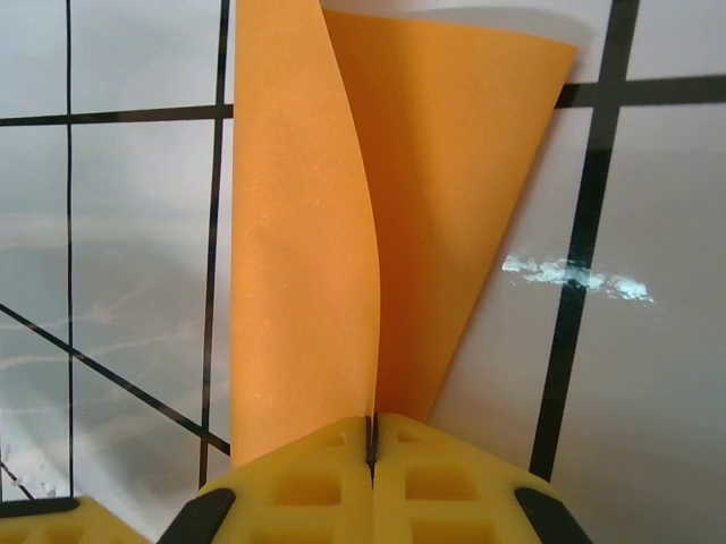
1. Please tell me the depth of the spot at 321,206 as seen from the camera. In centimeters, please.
9.1 cm.
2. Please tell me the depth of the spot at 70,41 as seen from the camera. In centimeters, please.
17.9 cm.
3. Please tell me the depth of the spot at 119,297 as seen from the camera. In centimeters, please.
17.0 cm.
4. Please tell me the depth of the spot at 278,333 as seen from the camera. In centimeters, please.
10.0 cm.
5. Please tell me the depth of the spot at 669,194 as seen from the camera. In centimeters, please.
6.8 cm.
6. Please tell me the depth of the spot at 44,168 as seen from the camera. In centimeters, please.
20.2 cm.
